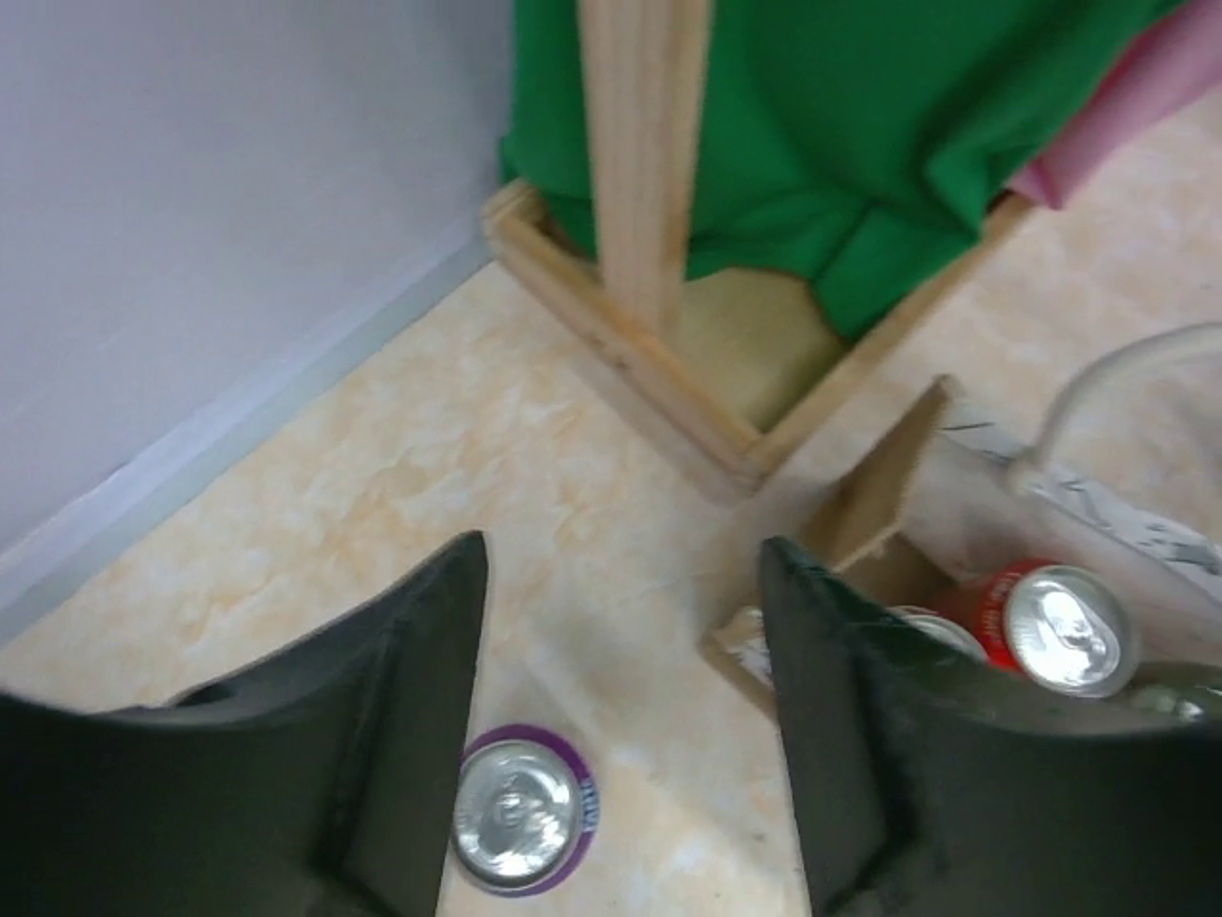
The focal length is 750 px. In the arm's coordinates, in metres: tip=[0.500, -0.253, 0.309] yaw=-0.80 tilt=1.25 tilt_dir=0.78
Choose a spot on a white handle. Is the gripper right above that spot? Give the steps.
White handle: at (1169, 348)
Where the gripper would land: (654, 684)
Gap right in the image ≈ 0.159 m
Gap up in the image ≈ 0.075 m
Image right, in the arm's axes = (cos(yaw), sin(yaw)) = (cos(-0.80), sin(-0.80)) = (0.697, -0.717)
Image up, in the arm's axes = (-sin(yaw), cos(yaw)) = (0.717, 0.697)
Move = gap right × image right + gap up × image up = 0.159 × (0.697, -0.717) + 0.075 × (0.717, 0.697) = (0.165, -0.062) m
New position = tip + move = (0.500, -0.253) + (0.165, -0.062) = (0.665, -0.315) m
Distance to move = √(0.165² + (-0.062)²) = 0.176 m
Lined up (within 0.02 m)? 0.176 ≥ 0.02, so no
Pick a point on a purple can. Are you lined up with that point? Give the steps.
Purple can: at (527, 793)
Where the gripper would land: (654, 684)
Gap right in the image ≈ -0.047 m
Gap up in the image ≈ -0.052 m
Image right, in the arm's axes = (cos(yaw), sin(yaw)) = (cos(-0.80), sin(-0.80)) = (0.697, -0.717)
Image up, in the arm's axes = (-sin(yaw), cos(yaw)) = (0.717, 0.697)
Move = gap right × image right + gap up × image up = -0.047 × (0.697, -0.717) + (-0.052) × (0.717, 0.697) = (-0.070, -0.003) m
New position = tip + move = (0.500, -0.253) + (-0.070, -0.003) = (0.430, -0.256) m
Distance to move = √((-0.070)² + (-0.003)²) = 0.070 m
Lined up (within 0.02 m)? 0.070 ≥ 0.02, so no
